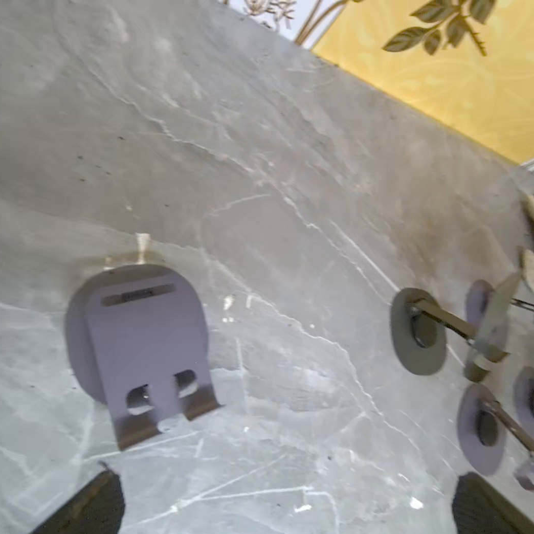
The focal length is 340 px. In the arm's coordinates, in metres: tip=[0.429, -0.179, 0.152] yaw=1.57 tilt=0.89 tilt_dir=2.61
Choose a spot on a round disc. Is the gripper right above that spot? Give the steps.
Round disc: pixel (421, 361)
Where the gripper would land: (161, 441)
Gap right in the image ~ 0.243 m
Gap up in the image ~ 0.056 m
Image right, in the arm's axes = (cos(yaw), sin(yaw)) = (cos(1.57), sin(1.57)) = (0.001, 1.000)
Image up, in the arm's axes = (-sin(yaw), cos(yaw)) = (-1.000, 0.001)
Move = gap right * image right + gap up * image up = 0.243 * (0.001, 1.000) + 0.056 * (-1.000, 0.001) = (-0.056, 0.243) m
New position = tip + move = (0.429, -0.179) + (-0.056, 0.243) = (0.373, 0.064) m
Length of the move = sqrt((-0.056)**2 + 0.243**2) = 0.249 m
Lined up (within 0.02 m)? 0.249 >= 0.02, so no
